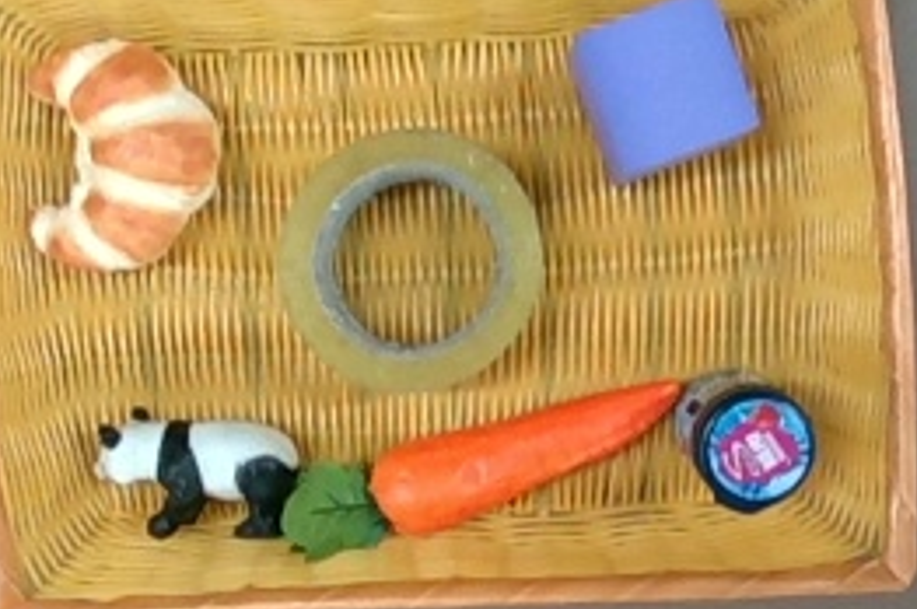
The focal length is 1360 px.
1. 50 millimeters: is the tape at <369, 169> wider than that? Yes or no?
Yes.
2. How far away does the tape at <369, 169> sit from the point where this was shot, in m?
0.575 meters.
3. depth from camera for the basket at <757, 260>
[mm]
614 millimeters.
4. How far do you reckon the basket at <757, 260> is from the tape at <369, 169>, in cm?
17.9 centimeters.
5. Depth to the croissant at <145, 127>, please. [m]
0.570 meters.
